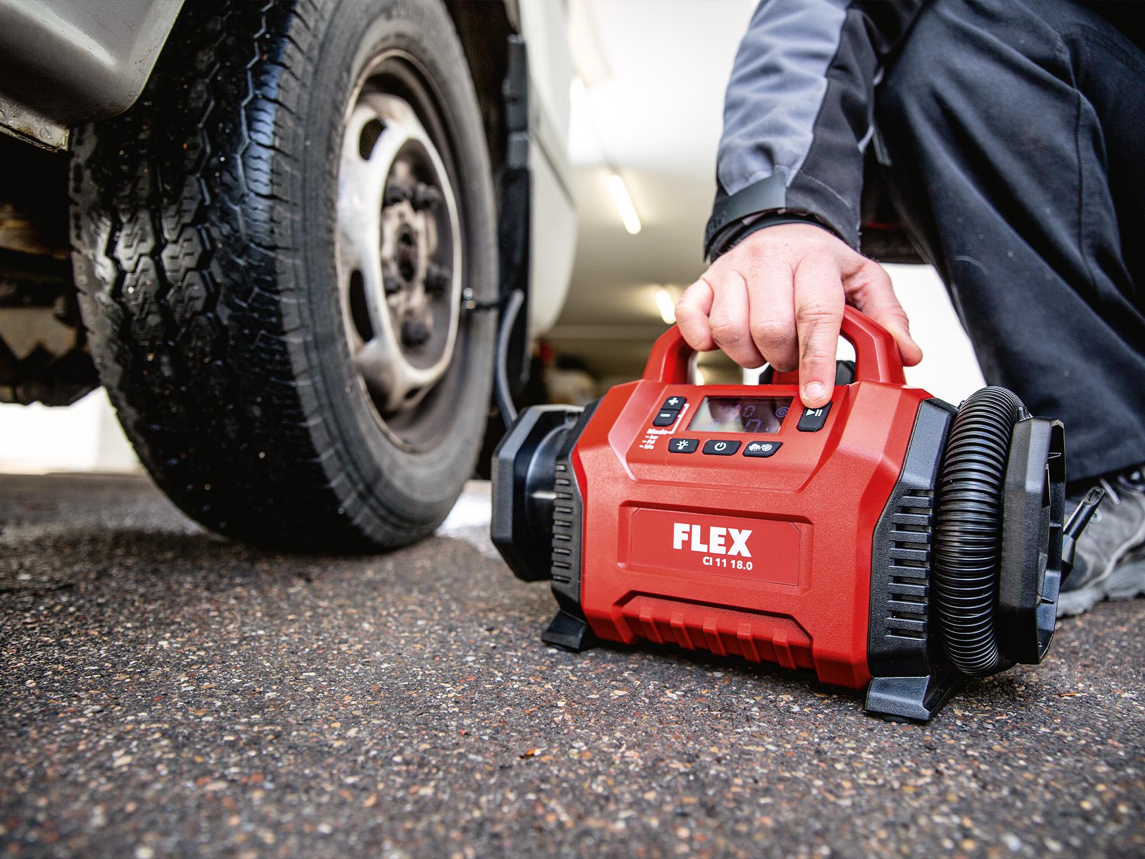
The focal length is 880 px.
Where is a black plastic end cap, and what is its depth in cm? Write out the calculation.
Position in the image: (1030, 539)
Edge pixels: (1023, 663), (1039, 418)
Apparent size = √((1039 − 1023)² + (663 − 418)²) = 246 px
Real size ≈ 11.5 cm
Distance = focal length × real size ÷ apparent size = 880 × 11.5 ÷ 246 = 41.1 cm
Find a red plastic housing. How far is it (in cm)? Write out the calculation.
Position in the image: (750, 497)
Edge pixels: (581, 579), (928, 394)
Apparent size = √((928 − 581)² + (579 − 394)²) = 393 px
Real size ≈ 20.4 cm
Distance = focal length × real size ÷ apparent size = 880 × 20.4 ÷ 393 = 45.7 cm
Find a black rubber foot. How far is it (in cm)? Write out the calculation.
Position in the image: (911, 695)
Edge pixels: (863, 706), (960, 685)
Apparent size = √((960 − 863)² + (706 − 685)²) = 99 px
Real size ≈ 4.9 cm
Distance = focal length × real size ÷ apparent size = 880 × 4.9 ÷ 99 = 43.6 cm
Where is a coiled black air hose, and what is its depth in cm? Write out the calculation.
Position in the image: (972, 529)
Edge pixels: (963, 671), (981, 389)
Apparent size = √((981 − 963)² + (671 − 389)²) = 283 px
Real size ≈ 13.3 cm
Distance = focal length × real size ÷ apparent size = 880 × 13.3 ÷ 283 = 41.4 cm
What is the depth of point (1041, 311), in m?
0.64
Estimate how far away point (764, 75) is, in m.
0.61
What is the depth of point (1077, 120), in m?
0.64
